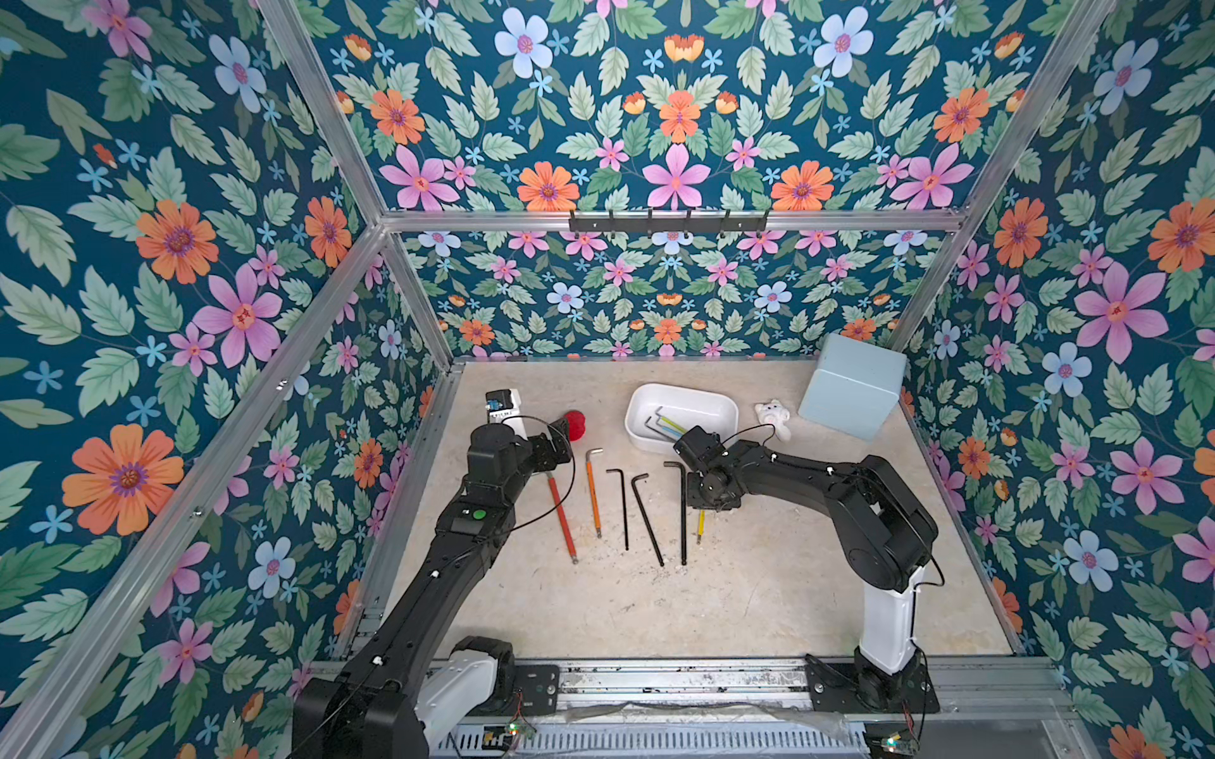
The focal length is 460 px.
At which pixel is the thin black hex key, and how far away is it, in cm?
(607, 470), 101.6 cm
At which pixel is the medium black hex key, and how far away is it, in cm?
(645, 515), 95.1 cm
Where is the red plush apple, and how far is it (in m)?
(574, 419), 1.092 m
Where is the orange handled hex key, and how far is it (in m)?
(595, 450), 1.046 m
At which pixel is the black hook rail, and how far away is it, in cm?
(648, 225), 94.5 cm
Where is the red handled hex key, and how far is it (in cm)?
(574, 559), 89.3 cm
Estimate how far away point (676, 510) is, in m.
0.956
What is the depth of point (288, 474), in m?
0.744
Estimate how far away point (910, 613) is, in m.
0.585
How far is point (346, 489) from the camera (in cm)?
88.6
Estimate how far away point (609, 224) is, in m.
0.938
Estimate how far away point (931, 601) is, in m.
0.847
